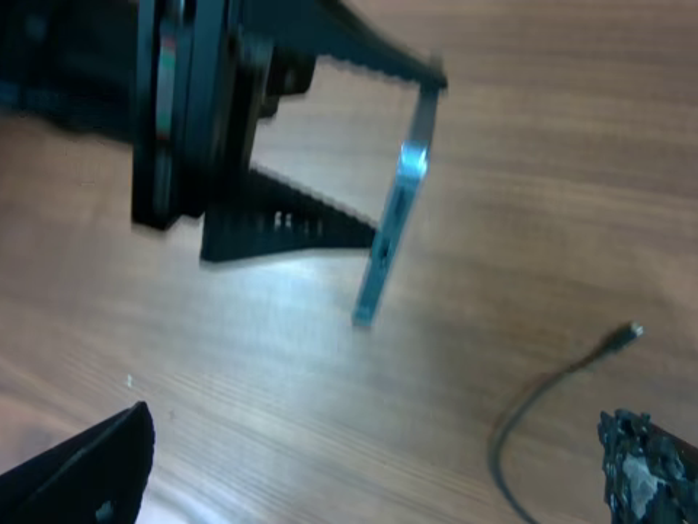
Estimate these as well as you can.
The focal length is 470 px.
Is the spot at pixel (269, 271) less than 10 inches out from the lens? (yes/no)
no
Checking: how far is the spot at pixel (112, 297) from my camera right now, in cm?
about 55.8 centimetres
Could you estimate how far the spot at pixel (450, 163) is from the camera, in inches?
about 18.7 inches
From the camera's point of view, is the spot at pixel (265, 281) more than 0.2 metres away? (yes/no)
yes
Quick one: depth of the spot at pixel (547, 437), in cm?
about 37.1 centimetres
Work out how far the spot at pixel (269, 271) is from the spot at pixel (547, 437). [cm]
about 30.5 centimetres
